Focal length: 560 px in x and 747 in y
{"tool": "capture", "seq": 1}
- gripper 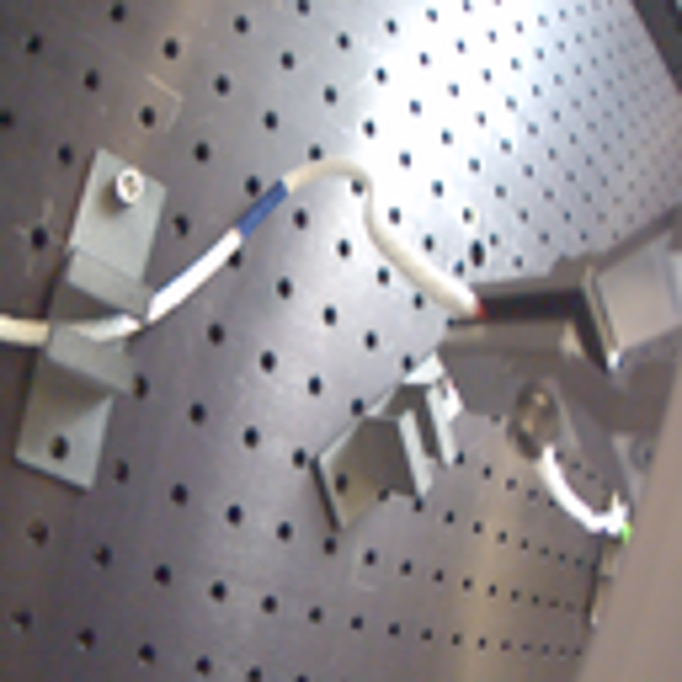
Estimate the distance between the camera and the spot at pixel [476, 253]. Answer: Its depth is about 31.9cm.
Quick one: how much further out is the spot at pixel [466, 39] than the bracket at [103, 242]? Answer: The spot at pixel [466, 39] is 12.3cm farther back.
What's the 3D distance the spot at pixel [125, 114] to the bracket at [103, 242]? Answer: ~3.9cm
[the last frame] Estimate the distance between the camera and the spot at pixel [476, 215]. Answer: Around 31.1cm.
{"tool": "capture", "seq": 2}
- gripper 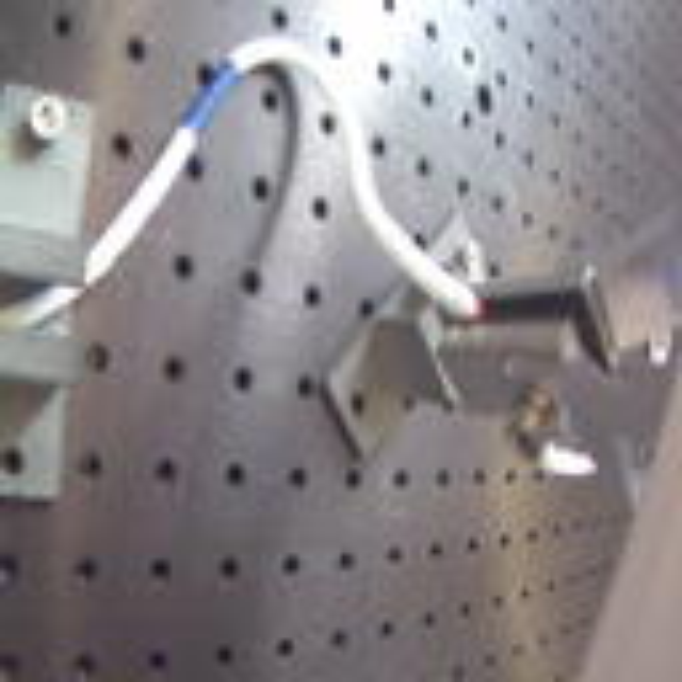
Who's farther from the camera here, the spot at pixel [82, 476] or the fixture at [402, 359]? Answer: The fixture at [402, 359] lies farther out.
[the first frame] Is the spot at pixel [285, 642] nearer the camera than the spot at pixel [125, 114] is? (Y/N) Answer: N
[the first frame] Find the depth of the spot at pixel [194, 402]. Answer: Around 21.2cm.
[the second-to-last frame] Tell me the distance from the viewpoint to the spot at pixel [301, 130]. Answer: Depth: 24.2cm.
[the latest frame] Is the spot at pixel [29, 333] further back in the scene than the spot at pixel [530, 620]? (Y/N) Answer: N
